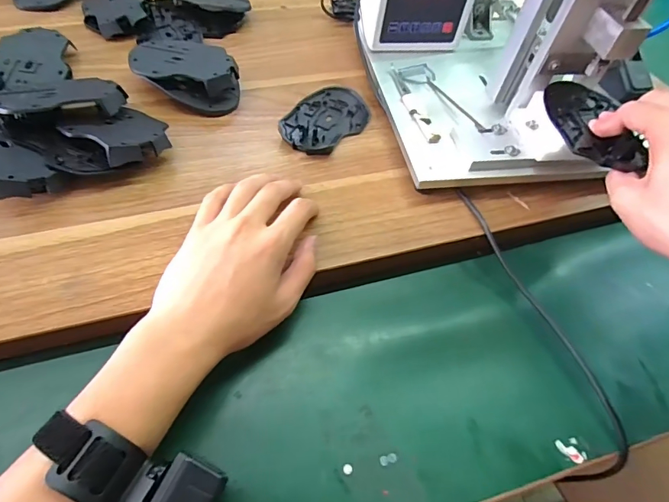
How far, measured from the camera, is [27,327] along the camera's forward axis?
291mm

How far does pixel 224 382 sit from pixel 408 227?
19.9 centimetres

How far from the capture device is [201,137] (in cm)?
42.1

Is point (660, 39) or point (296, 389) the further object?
point (660, 39)

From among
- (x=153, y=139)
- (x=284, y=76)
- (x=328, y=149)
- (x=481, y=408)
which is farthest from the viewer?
(x=284, y=76)

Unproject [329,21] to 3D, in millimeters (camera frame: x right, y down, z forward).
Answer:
(-8, -299, 560)

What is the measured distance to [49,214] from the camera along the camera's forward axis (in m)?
0.349

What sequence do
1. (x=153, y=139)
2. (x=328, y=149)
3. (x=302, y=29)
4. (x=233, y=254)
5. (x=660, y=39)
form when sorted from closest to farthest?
(x=233, y=254)
(x=153, y=139)
(x=328, y=149)
(x=302, y=29)
(x=660, y=39)

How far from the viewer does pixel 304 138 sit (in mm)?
428

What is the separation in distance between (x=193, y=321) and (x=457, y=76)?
404mm

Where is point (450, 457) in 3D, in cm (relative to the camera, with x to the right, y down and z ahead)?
(7.8, 14.1, 30.2)

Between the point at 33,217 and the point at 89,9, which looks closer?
the point at 33,217

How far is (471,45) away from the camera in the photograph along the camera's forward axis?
1.760 feet

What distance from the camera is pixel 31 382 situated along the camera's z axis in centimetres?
41.6

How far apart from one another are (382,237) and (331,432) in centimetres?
16.1

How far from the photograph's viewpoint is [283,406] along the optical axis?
12.03 inches

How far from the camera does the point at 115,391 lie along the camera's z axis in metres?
0.239

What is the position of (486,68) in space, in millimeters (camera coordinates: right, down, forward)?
(170, -206, 496)

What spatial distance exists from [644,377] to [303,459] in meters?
0.277

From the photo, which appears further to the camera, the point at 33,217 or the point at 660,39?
the point at 660,39

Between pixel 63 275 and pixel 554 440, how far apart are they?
38.2cm

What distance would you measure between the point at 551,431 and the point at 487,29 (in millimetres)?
458

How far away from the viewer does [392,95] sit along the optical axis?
449 mm
